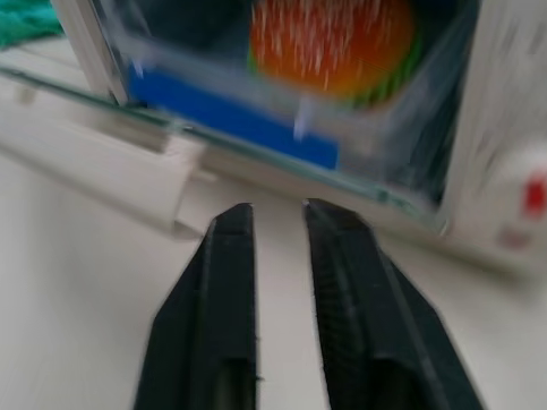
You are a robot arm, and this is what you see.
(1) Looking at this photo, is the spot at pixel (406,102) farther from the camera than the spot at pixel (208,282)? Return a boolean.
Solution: true
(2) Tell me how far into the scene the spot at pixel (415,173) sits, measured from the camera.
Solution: 0.239m
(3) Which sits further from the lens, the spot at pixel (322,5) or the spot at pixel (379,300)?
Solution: the spot at pixel (322,5)
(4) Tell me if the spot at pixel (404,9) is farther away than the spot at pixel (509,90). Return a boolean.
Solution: true
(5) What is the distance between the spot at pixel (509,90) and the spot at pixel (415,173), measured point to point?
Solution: 0.080m
